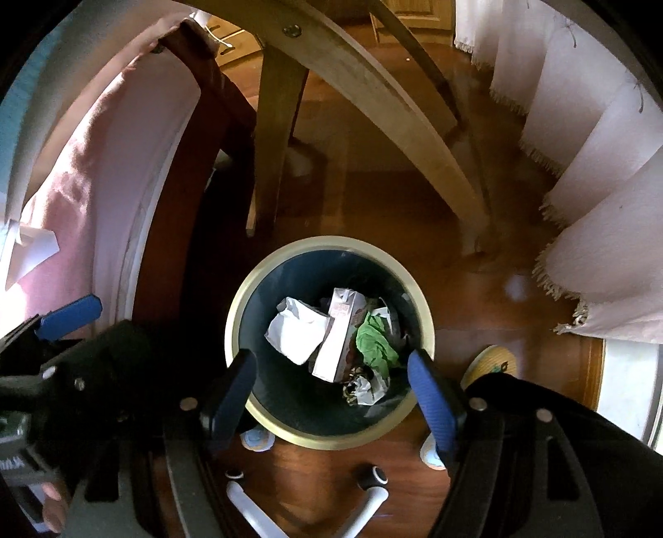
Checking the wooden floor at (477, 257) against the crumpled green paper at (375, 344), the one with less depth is the crumpled green paper.
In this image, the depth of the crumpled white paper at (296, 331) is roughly 13.6 in.
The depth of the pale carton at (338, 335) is 13.7 in.
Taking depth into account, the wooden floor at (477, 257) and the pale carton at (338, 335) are 13.4 in apart.
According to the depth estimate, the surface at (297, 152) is 25.0 in from the camera.
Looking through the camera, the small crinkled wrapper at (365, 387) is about 12.9 in away.
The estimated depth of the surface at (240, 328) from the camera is 11.7 in.
